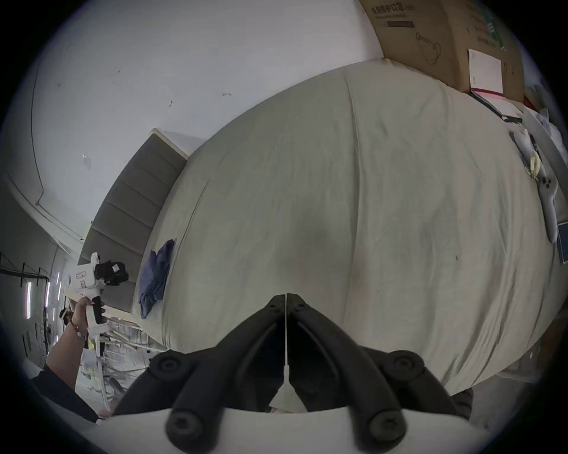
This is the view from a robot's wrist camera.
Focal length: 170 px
Between the spot at pixel [201, 142] and the spot at pixel [232, 285], the one lying at greater depth is the spot at pixel [201, 142].
Measured point to point, the spot at pixel [246, 216] and the spot at pixel [286, 258] are 148 millimeters apart.
The segment joining the spot at pixel [175, 158] and the spot at pixel [201, 142] has a length of 226 millimeters.
The distance between the lens and the spot at pixel [175, 158] is 1002 millimeters.
